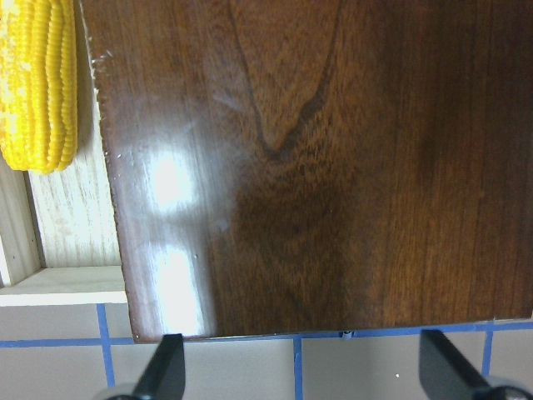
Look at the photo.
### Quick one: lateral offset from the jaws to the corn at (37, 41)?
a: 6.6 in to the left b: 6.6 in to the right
a

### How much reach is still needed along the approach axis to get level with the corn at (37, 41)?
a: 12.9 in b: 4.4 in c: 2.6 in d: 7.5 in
b

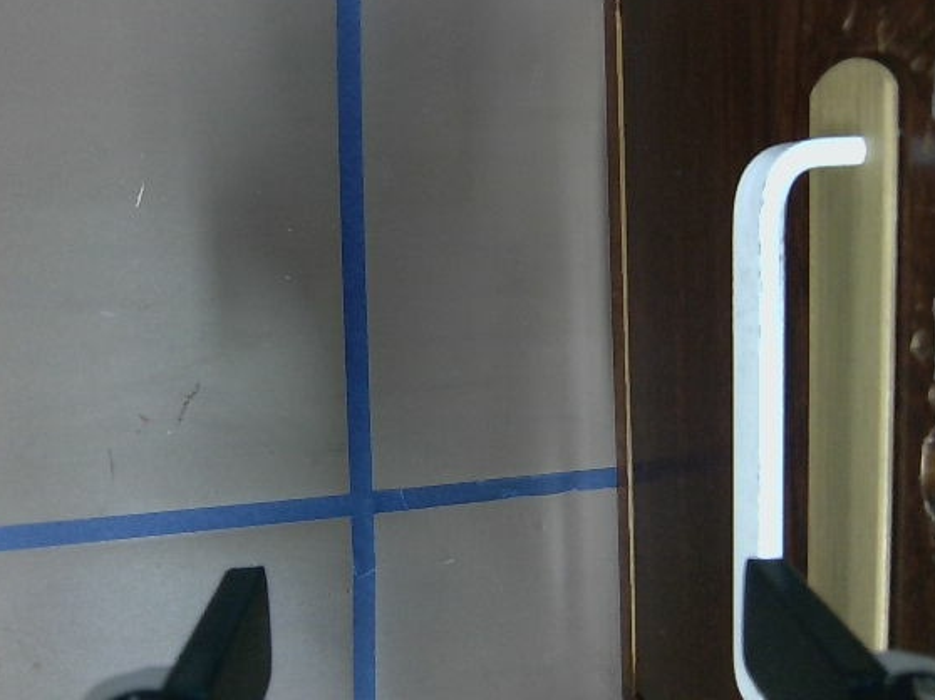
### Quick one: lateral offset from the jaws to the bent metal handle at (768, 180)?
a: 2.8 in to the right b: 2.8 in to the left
a

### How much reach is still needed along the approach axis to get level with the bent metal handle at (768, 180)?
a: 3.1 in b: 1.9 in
b

